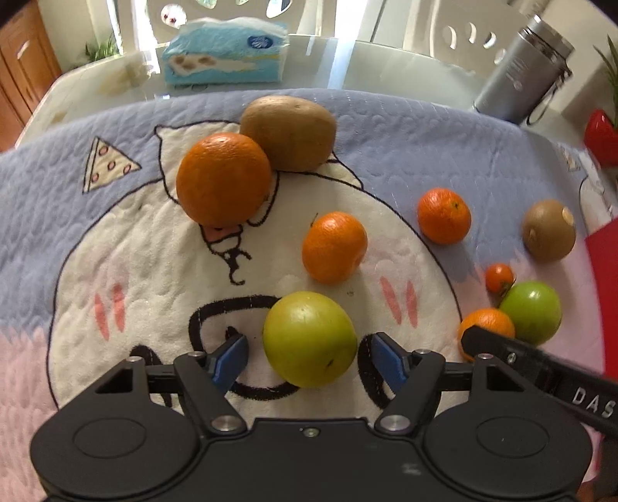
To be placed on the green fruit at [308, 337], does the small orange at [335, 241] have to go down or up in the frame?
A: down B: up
A

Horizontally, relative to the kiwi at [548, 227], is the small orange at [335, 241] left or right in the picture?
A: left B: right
A

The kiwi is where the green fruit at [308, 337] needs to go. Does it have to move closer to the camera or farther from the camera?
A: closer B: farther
B

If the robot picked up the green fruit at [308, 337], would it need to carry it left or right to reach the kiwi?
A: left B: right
B

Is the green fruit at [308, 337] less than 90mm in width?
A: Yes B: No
A

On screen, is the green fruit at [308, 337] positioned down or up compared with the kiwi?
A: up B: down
B

